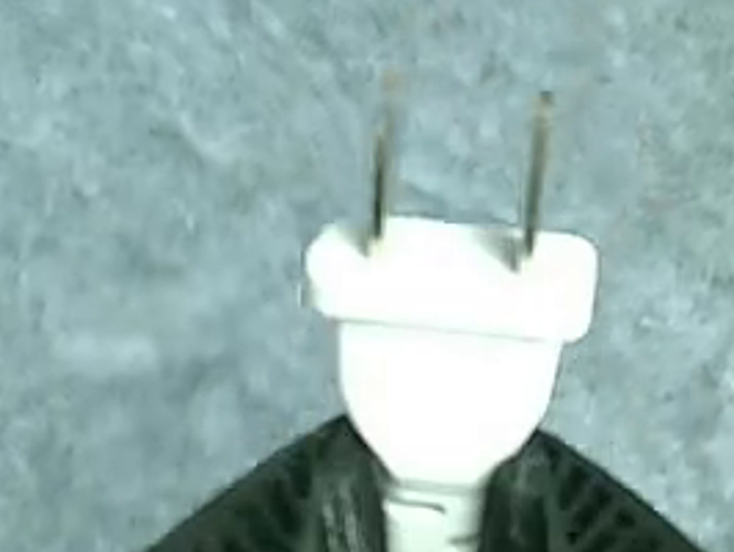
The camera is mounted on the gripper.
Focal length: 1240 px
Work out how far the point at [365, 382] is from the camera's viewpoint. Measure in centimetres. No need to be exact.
about 11 centimetres
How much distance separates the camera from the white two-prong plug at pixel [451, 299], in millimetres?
about 101 millimetres
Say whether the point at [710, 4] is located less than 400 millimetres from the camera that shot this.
yes
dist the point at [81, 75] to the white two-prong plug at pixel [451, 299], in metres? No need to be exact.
about 0.10 metres
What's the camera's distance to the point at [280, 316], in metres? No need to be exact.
about 0.19 metres
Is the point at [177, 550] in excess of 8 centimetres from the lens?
yes
